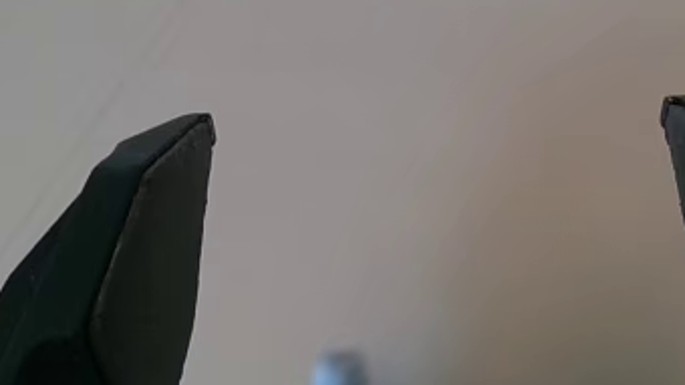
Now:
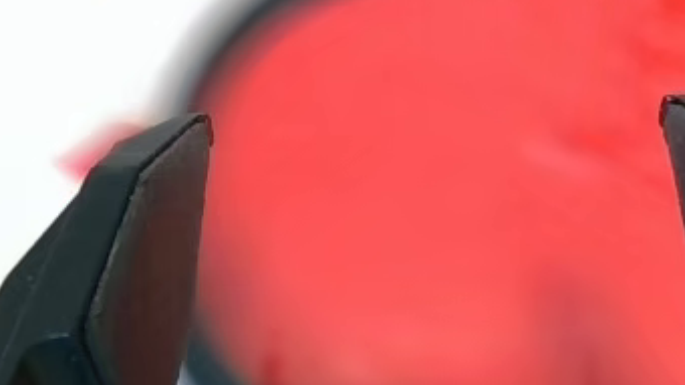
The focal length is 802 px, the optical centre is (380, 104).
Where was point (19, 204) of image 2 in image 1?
out of view
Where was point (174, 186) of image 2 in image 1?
on the gripper
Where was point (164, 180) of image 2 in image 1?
on the gripper
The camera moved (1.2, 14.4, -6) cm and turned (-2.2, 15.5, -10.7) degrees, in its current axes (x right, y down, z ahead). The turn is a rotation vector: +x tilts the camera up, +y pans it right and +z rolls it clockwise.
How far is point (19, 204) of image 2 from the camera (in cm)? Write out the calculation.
Same point in image 1: out of view, so can't triangulate
Depth by eye ≈ 22.5 cm
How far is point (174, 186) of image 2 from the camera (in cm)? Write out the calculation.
Same point in image 1: it moves with the camera, so can't triangulate
Depth by eye ≈ 10.9 cm
